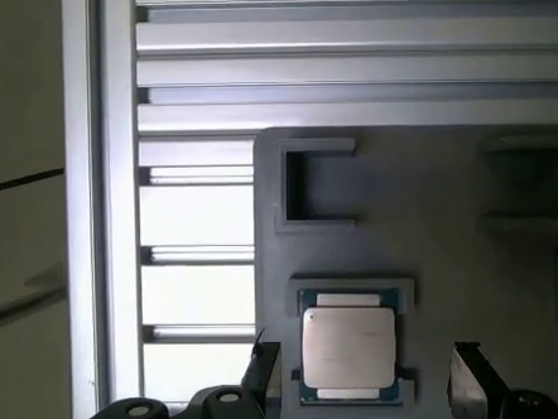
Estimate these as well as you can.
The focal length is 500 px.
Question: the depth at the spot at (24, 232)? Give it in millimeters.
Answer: Roughly 1145 mm

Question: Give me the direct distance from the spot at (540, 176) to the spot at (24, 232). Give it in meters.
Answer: Roughly 1.146 m

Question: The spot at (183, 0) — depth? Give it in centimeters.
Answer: Roughly 24.9 cm

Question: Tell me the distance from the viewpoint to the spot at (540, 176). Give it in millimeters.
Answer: Roughly 221 mm

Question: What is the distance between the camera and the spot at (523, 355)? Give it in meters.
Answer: Roughly 0.230 m

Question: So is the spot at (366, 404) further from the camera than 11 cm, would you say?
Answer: Yep

